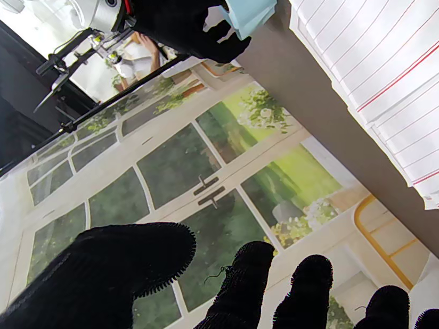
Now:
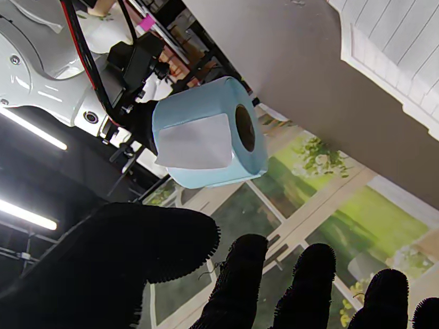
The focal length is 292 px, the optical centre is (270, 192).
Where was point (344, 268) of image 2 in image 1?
[270, 212]
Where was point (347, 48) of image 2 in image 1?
[295, 21]
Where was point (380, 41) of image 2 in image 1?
[314, 30]
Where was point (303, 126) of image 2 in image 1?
[254, 77]
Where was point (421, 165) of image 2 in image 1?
[342, 134]
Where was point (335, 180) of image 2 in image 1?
[275, 134]
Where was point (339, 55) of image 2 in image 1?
[288, 25]
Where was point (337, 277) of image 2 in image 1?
[262, 218]
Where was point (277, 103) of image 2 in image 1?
hidden
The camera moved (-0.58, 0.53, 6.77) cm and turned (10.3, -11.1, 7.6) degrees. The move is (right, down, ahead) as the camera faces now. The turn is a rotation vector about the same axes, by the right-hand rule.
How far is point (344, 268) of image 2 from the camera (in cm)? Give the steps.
Same point in image 1: (270, 212)
Lens distortion: small
Without the rotation = (270, 212) rotated by (-10.3, 11.1, -7.6) degrees = (335, 263)
Disparity in x = 335 − 344 = -9 px, too small to triangulate
Depth by eye ≈ 52.0 cm
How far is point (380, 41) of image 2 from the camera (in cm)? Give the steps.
Same point in image 1: (314, 30)
Lens distortion: small
Without the rotation = (314, 30) rotated by (-10.3, 11.1, -7.6) degrees = (350, 80)
Disparity in y = 80 − 41 = 39 px
Pixels from centre = 80 − 192 = -112 px
Depth = (focal length × move down − pixels from centre × move ahead) / disparity = (292 × 0.53 − (-112) × 6.77) / 39 = (154.76 − (-758.24)) / 39 = 913 / 39 = 23.4 cm
